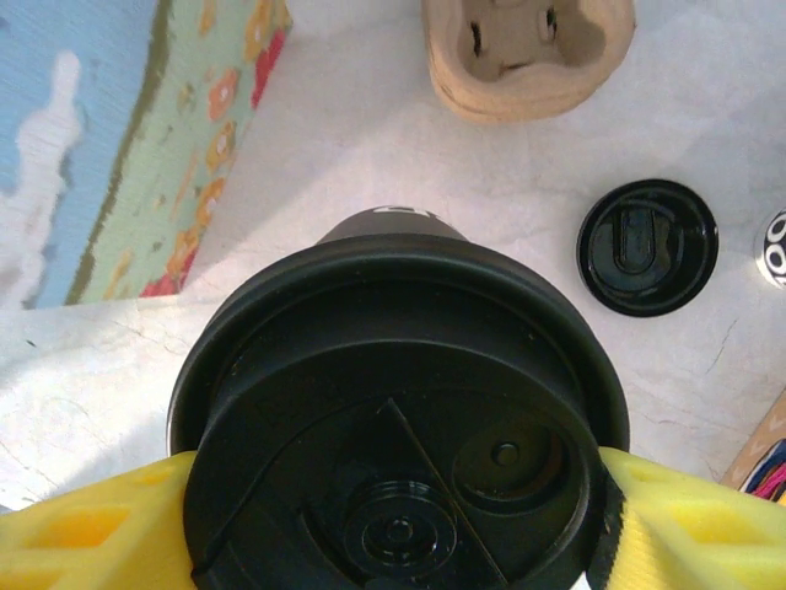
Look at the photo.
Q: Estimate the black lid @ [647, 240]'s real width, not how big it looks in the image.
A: approximately 8.9 cm
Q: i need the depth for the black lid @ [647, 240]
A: approximately 32.3 cm
